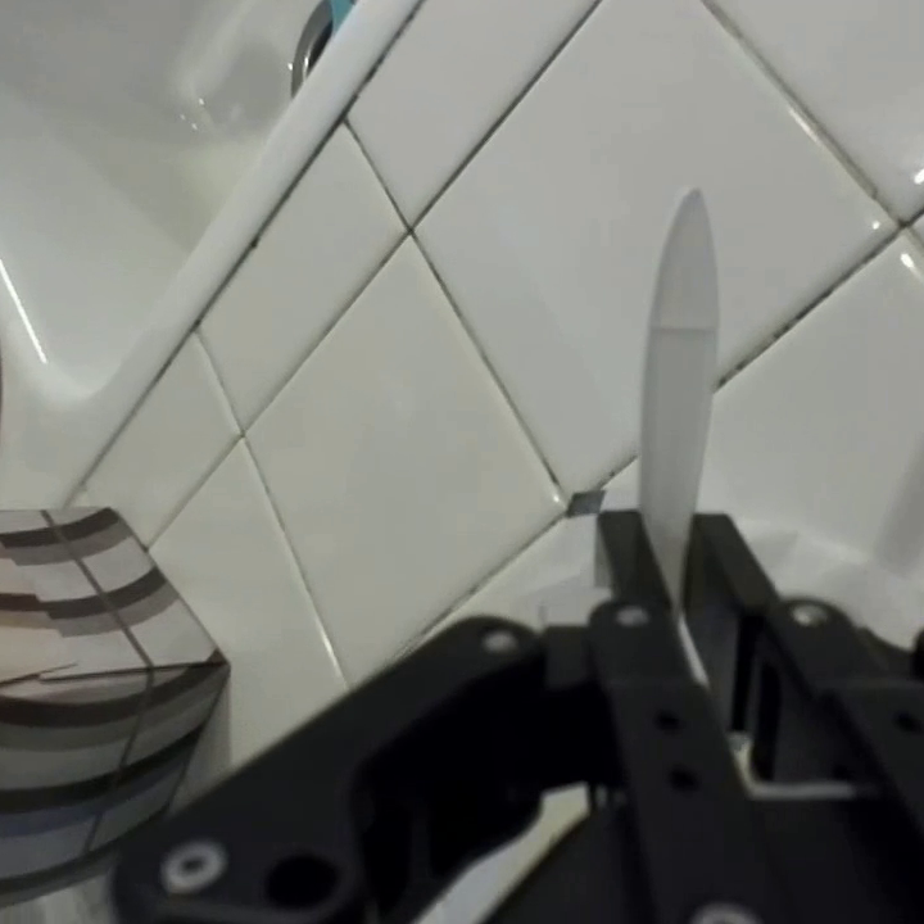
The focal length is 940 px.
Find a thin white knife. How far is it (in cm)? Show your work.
Pixel: (683, 331)
Edges: (643, 394), (710, 400)
Apparent size = sqrt((710 - 643)^2 + (400 - 394)^2) = 67 px
Real size ≈ 1.2 cm
Depth = focal length * real size / apparent size = 940 * 1.2 / 67 = 16.8 cm
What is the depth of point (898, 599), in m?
0.216
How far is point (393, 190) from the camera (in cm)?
32.2
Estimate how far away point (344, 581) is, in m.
0.332
